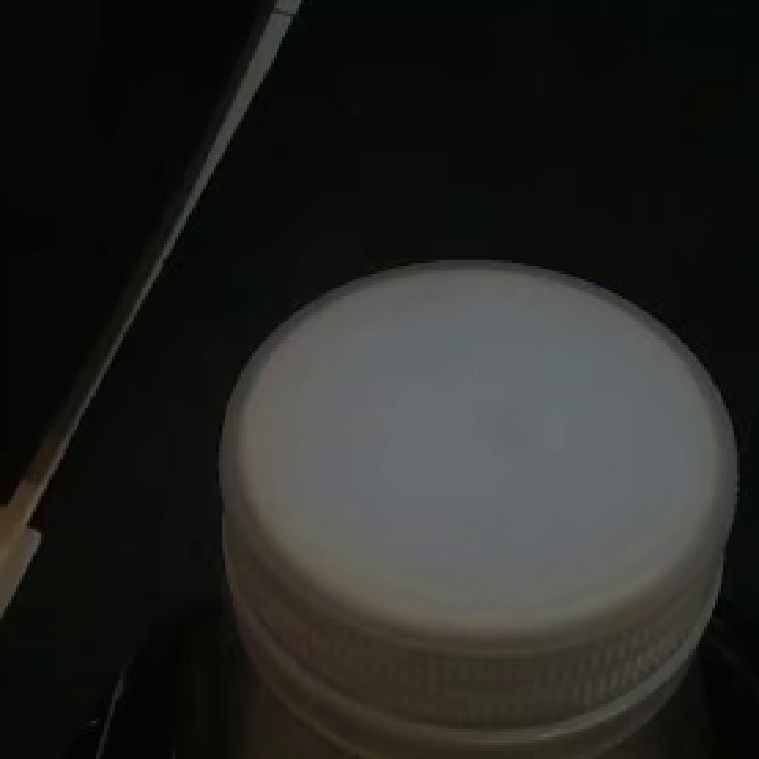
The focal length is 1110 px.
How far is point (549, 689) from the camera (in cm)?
6.6
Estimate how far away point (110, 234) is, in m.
0.403
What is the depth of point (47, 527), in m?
0.419
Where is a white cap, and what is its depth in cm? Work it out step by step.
Position in the image: (478, 469)
Opposite edges: (226, 521), (727, 521)
Apparent span = 727 − 226 = 501 px
Real span ≈ 3.3 cm
Depth = focal length × real span ÷ apparent span = 1110 × 3.3 ÷ 501 = 7.3 cm
